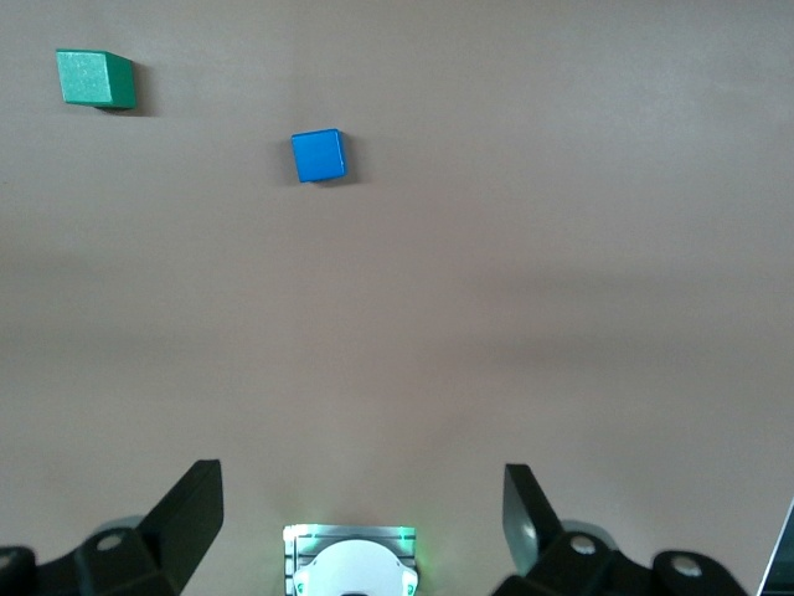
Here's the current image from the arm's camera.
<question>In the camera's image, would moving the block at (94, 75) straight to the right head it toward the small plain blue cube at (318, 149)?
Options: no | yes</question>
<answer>yes</answer>
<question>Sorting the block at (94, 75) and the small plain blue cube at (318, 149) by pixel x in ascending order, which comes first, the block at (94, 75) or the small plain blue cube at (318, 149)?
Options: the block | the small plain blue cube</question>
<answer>the block</answer>
